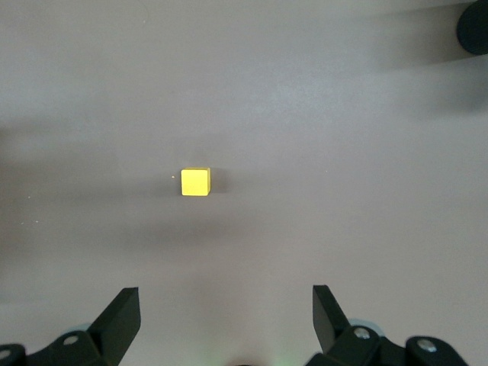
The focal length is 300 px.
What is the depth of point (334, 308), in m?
0.12
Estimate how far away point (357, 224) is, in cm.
60.7
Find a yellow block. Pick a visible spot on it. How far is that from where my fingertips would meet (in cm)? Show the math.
Where the fingertips would meet: pixel (226, 291), depth ≈ 16.4 cm
Yellow block: pixel (195, 178), depth ≈ 55.0 cm
Ahead = object depth − fingertip depth = 55.0 − 16.4 = 38.6 cm
Right of the fingertips ≈ -8.3 cm
Down from the fingertips ≈ -7.0 cm
Straight-line distance = √(ahead² + right² + down²) = √(38.6² + (-8.3)² + (-7.0)²) = 40.1 cm
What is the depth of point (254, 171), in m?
0.59
